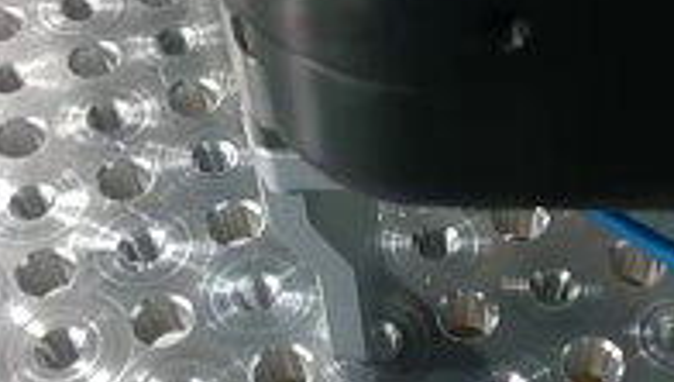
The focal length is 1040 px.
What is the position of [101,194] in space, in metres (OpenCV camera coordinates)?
(-0.037, 0.001, 0.175)

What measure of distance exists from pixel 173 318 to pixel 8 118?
0.161 feet

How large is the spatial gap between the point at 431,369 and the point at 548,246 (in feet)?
0.09

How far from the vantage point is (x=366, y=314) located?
0.15 metres

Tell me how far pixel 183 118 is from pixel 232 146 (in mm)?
10

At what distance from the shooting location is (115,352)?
156mm

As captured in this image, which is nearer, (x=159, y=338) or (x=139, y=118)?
(x=159, y=338)

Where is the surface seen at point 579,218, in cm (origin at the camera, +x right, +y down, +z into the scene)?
(3.9, 0.4, 16.5)

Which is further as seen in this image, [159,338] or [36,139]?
[36,139]

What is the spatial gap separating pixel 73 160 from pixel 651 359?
0.323 feet

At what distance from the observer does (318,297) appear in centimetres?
15.9

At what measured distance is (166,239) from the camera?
16.9cm

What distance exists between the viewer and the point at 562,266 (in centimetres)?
15.9

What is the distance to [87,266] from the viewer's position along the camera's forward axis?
0.17 metres

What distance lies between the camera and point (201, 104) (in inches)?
7.35

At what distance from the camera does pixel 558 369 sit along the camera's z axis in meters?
0.15

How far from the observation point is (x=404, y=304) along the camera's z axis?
157 mm

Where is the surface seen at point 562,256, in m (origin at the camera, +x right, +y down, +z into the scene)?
(0.035, 0.010, 0.161)

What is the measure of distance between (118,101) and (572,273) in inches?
3.28

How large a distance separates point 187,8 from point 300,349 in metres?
0.08
